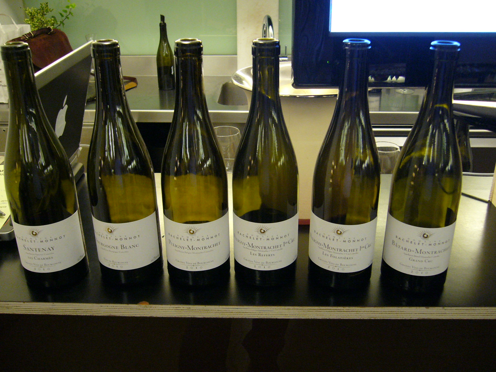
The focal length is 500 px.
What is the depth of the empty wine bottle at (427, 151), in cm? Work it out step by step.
Endpoints: (444, 41), (413, 292)
Actual size ~ 30.0 cm
Apparent size = sqrt((444 - 413)**2 + (292 - 41)**2) = 253 px
Distance = focal length * actual size / apparent size = 500 * 30.0 / 253 = 59.3 cm
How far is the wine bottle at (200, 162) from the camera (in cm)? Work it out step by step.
Endpoints: (187, 37), (200, 286)
Actual size ~ 30.3 cm
Apparent size = sqrt((200 - 187)**2 + (286 - 37)**2) = 249 px
Distance = focal length * actual size / apparent size = 500 * 30.3 / 249 = 60.8 cm
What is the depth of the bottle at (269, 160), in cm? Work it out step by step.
Endpoints: (266, 37), (264, 285)
Actual size ~ 30.1 cm
Apparent size = sqrt((266 - 264)**2 + (285 - 37)**2) = 248 px
Distance = focal length * actual size / apparent size = 500 * 30.1 / 248 = 60.7 cm
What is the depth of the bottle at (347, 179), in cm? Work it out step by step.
Endpoints: (357, 38), (338, 289)
Actual size ~ 30.2 cm
Apparent size = sqrt((357 - 338)**2 + (289 - 38)**2) = 252 px
Distance = focal length * actual size / apparent size = 500 * 30.2 / 252 = 59.9 cm
